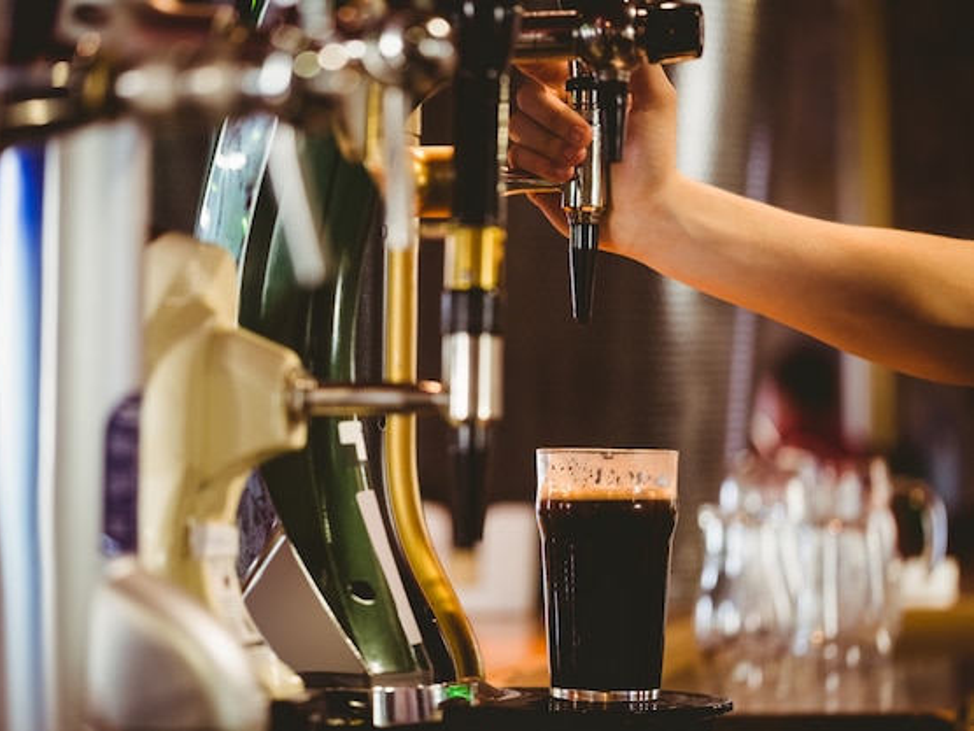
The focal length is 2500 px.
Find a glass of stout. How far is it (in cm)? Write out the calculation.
Position in the image: (605, 568)
Endpoints: (605, 702), (606, 449)
Apparent size = √((606 − 605)² + (702 − 449)²) = 253 px
True size ≈ 15.0 cm
Distance from the camera = focal length × true size ÷ apparent size = 2500 × 15.0 ÷ 253 = 148.2 cm
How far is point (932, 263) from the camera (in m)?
2.018
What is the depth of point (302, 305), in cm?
143.2
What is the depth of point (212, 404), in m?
1.240
